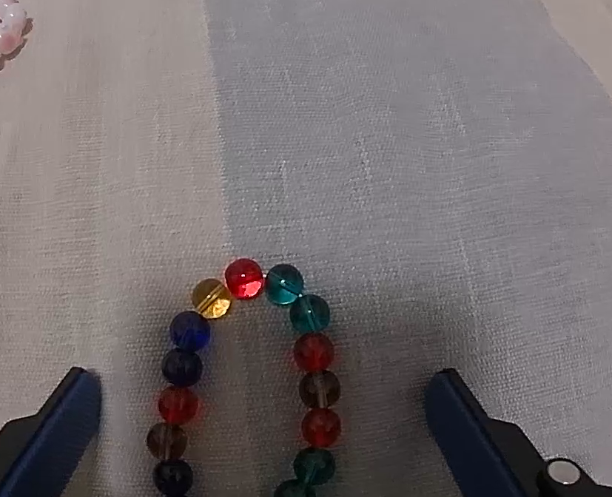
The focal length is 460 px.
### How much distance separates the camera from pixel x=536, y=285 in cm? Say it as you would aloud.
twelve centimetres

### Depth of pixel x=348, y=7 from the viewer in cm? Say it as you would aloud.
fifteen centimetres

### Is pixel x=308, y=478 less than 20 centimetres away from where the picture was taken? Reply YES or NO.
YES

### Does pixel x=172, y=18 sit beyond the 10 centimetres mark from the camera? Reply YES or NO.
YES

